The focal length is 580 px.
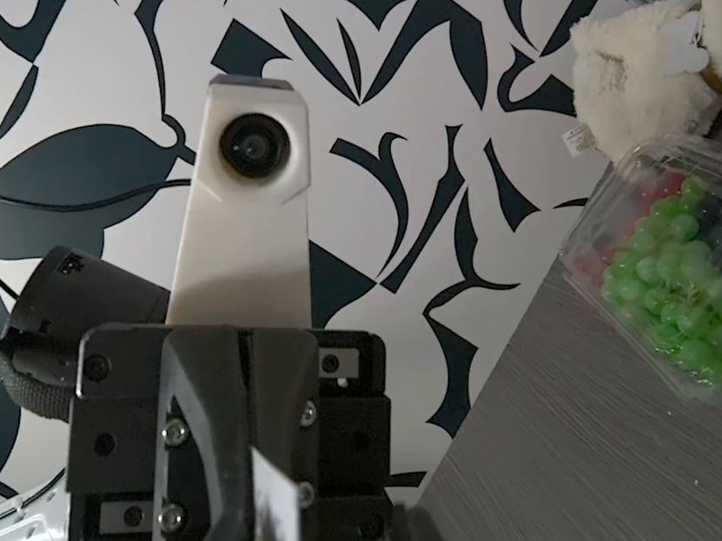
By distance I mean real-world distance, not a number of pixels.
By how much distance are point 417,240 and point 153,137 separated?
0.340m

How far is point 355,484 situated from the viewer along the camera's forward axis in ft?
0.661

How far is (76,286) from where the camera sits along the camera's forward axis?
245 mm

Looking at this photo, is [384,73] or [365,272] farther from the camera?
[365,272]

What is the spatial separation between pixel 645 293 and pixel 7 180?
0.640 meters

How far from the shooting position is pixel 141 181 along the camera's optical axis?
65.5 centimetres

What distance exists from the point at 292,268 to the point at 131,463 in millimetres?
71

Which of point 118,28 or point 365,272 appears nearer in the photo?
point 118,28

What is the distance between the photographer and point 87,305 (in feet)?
0.800

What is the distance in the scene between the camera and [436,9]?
679 mm

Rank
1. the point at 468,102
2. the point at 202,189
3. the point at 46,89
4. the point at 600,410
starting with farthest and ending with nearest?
1. the point at 468,102
2. the point at 46,89
3. the point at 600,410
4. the point at 202,189

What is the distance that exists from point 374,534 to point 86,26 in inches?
24.06

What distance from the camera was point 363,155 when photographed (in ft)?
2.304

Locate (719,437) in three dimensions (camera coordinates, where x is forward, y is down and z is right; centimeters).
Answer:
(43.6, 10.5, 25.0)

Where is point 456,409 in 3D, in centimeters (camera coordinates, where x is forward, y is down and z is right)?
(79.9, 16.5, 12.2)

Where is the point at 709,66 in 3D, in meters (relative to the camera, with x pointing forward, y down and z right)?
(0.520, -0.173, 0.310)

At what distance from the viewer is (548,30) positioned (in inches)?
28.00

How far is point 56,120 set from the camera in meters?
0.621

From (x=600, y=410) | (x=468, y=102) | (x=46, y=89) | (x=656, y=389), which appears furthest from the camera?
(x=468, y=102)

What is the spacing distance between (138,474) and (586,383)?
1.593 ft

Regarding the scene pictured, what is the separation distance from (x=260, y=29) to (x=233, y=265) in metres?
0.539

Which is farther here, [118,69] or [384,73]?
[384,73]

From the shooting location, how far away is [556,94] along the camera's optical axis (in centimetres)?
73.1
